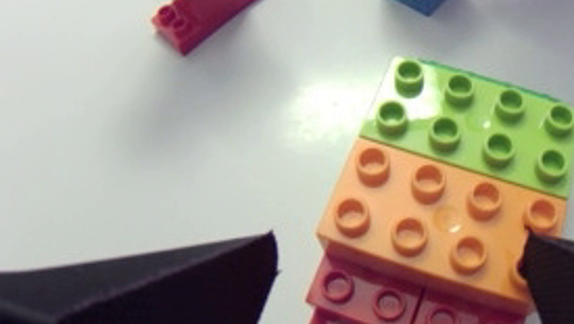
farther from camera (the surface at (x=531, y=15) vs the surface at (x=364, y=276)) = the surface at (x=531, y=15)
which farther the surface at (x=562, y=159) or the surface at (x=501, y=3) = the surface at (x=501, y=3)
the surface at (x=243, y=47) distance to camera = 23.5 cm
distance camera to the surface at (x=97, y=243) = 20.1 cm
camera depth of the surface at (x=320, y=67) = 22.0 cm
